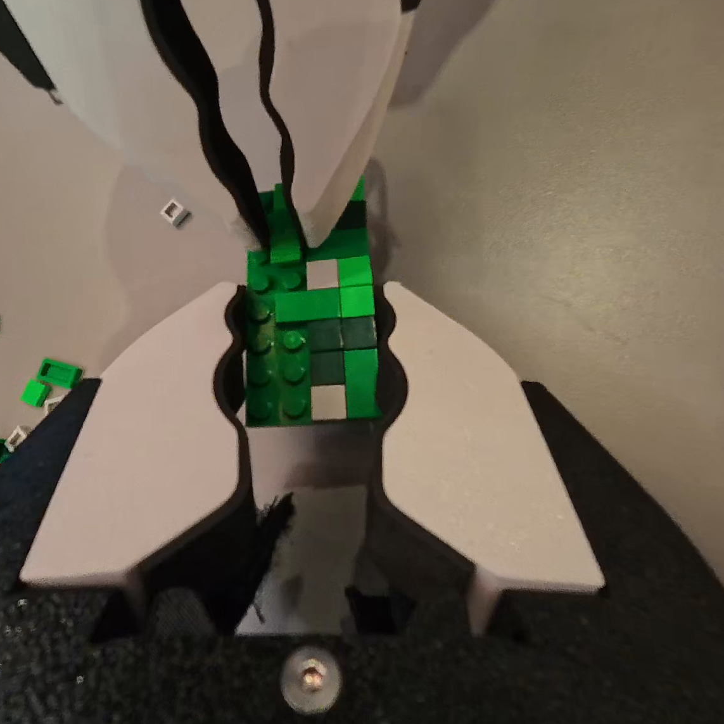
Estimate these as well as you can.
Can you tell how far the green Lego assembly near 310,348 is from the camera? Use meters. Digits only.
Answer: 0.12
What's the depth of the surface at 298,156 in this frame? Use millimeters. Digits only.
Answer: 96
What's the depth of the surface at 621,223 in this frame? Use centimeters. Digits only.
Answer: 15
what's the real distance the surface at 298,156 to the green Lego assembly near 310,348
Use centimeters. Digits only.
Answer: 4
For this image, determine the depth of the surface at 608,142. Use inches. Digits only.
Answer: 6
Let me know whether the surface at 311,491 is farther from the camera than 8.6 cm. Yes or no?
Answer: Yes
